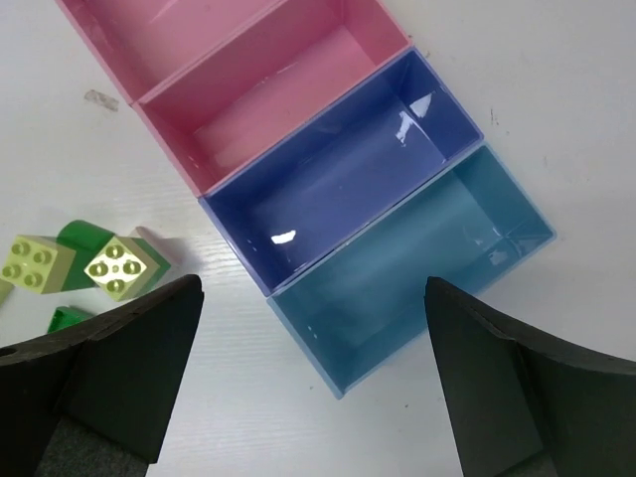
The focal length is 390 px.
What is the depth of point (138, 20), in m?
0.318
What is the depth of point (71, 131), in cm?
32.0
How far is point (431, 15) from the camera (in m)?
0.317
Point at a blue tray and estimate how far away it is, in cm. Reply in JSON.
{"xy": [467, 228], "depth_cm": 30.4}
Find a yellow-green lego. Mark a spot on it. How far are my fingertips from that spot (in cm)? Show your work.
Where the fingertips would meet: pixel (311, 285), depth: about 14.9 cm
Yellow-green lego: pixel (38, 263), depth: about 25.5 cm
Forward = object depth - fingertip depth = 25.5 - 14.9 = 10.6 cm
Right of the fingertips: about -18.5 cm
Down from the fingertips: about 0.0 cm
Distance = sqrt(forward^2 + right^2 + down^2) = sqrt(10.6^2 + (-18.5)^2 + 0.0^2) = 21.3 cm
